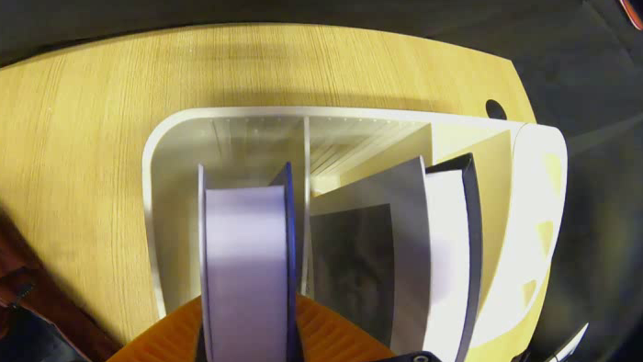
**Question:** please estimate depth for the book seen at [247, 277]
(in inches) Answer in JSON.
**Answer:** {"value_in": 3.8}

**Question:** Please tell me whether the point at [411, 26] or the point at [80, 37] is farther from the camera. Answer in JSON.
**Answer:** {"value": "point at [411, 26]"}

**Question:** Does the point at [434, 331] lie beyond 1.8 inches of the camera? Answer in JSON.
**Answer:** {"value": true}

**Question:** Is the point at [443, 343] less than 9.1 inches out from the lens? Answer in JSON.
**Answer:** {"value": true}

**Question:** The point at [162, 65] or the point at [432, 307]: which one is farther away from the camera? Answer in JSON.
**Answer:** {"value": "point at [162, 65]"}

